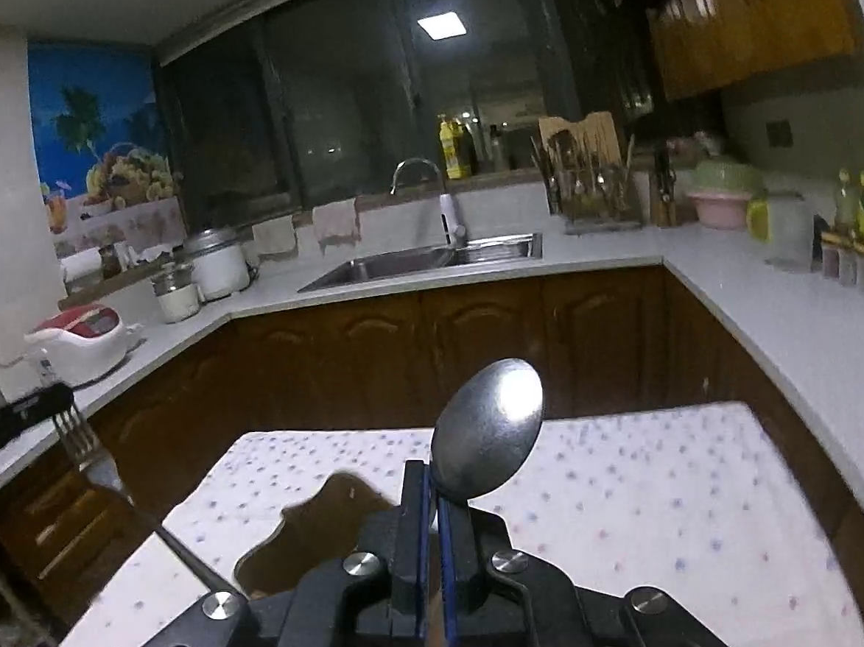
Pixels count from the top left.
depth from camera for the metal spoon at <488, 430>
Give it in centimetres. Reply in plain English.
Along the camera's viewing axis, the metal spoon at <488, 430> is 10.2 centimetres out.
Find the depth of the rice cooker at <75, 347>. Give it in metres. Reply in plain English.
Relative to the camera, the rice cooker at <75, 347> sits at a depth of 0.966 metres.
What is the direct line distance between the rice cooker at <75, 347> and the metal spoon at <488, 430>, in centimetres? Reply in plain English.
A straight line from the rice cooker at <75, 347> to the metal spoon at <488, 430> would be 130.1 centimetres long.
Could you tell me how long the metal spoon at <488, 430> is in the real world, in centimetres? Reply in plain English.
The physical length of the metal spoon at <488, 430> comes to roughly 3.7 centimetres.
